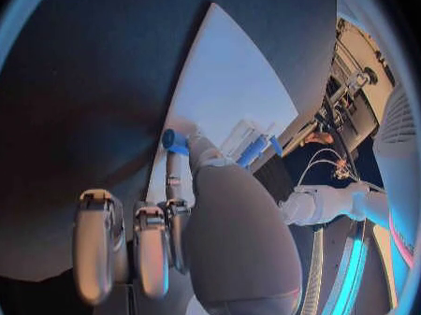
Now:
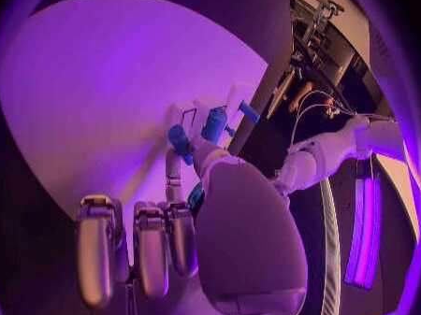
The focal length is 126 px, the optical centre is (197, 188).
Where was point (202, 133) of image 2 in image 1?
[249, 146]
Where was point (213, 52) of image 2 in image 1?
[274, 100]
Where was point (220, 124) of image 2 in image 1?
[263, 146]
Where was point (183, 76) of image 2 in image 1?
[256, 107]
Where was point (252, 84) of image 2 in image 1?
[283, 125]
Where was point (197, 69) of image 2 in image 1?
[263, 106]
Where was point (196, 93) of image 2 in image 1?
[256, 120]
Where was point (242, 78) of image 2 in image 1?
[280, 119]
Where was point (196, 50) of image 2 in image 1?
[268, 96]
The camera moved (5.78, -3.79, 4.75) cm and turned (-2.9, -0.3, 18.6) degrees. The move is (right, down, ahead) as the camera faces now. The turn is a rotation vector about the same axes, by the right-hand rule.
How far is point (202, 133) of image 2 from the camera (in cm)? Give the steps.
In image 1: (249, 146)
Lens distortion: too large to triangulate
Depth: about 14.2 cm
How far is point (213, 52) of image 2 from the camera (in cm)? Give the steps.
In image 1: (274, 100)
Lens distortion: too large to triangulate
Depth: about 9.3 cm
